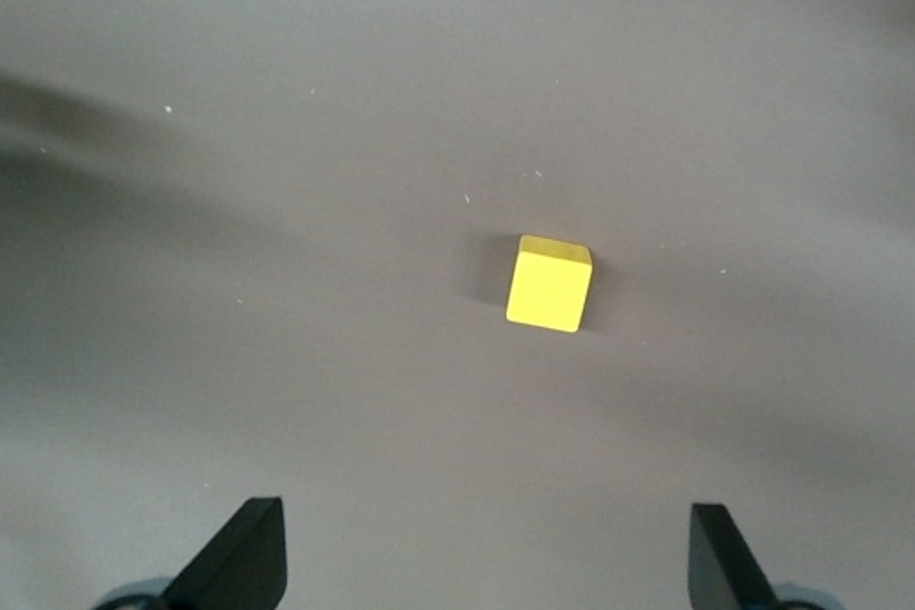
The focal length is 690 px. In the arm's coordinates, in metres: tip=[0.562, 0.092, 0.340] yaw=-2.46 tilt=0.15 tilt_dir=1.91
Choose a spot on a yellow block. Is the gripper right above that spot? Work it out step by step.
Yellow block: pixel (553, 270)
Going straight down, the gripper lands at: (544, 227)
Offset right in the picture ≈ 0.008 m
Offset up in the picture ≈ -0.019 m
Picture right, in the arm's axes = (cos(yaw), sin(yaw)) = (cos(-2.46), sin(-2.46)) = (-0.777, -0.630)
Picture up, in the arm's axes = (-sin(yaw), cos(yaw)) = (0.630, -0.777)
Move = offset right × picture right + offset up × picture up = 0.008 × (-0.777, -0.630) + (-0.019) × (0.630, -0.777) = (-0.018, 0.010) m
Target = tip + move = (0.562, 0.092) + (-0.018, 0.010) = (0.544, 0.102) m
Length of the move = √((-0.018)² + 0.010²) = 0.021 m
Lined up (within 0.02 m)? 0.021 ≥ 0.02, so no
